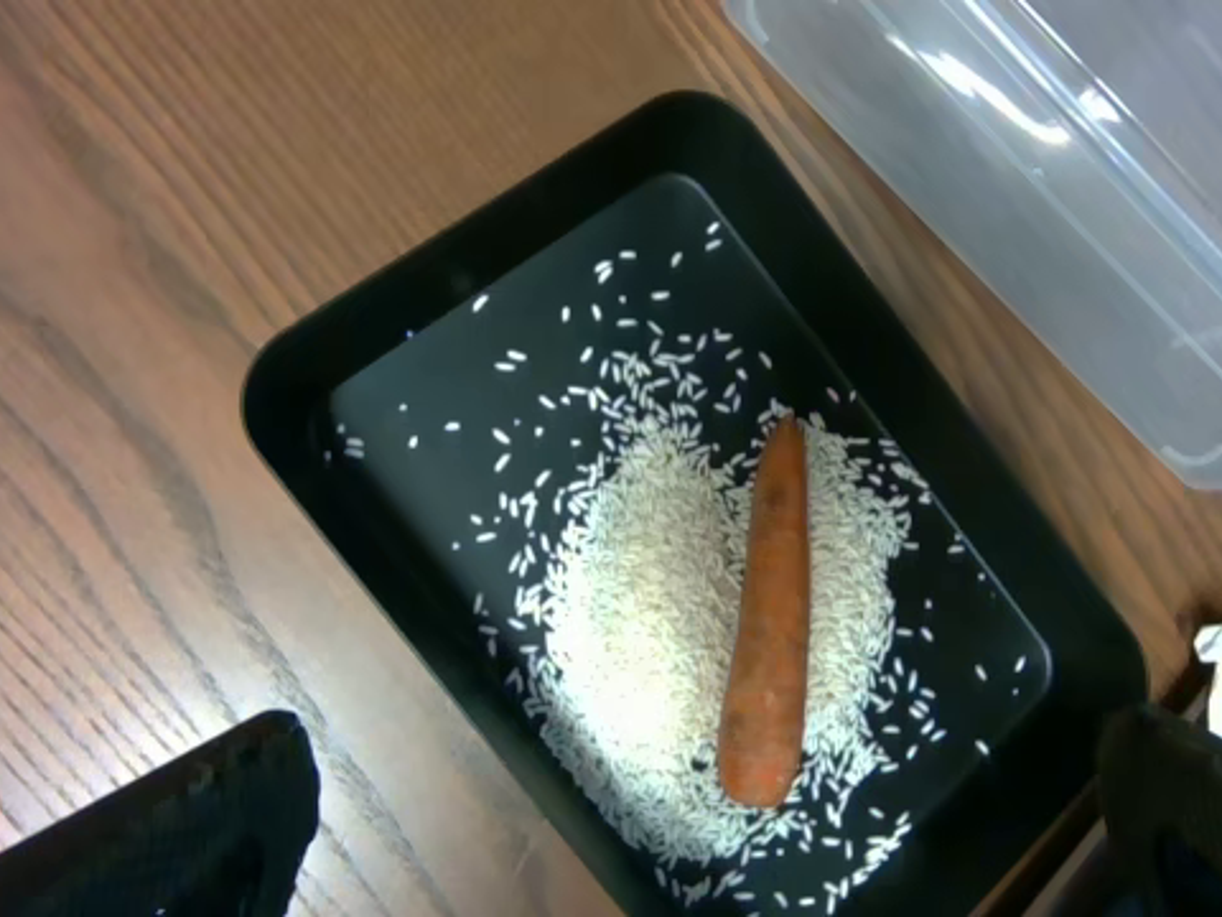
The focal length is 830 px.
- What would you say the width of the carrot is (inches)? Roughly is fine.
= 1
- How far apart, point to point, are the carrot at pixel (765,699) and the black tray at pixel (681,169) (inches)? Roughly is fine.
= 7
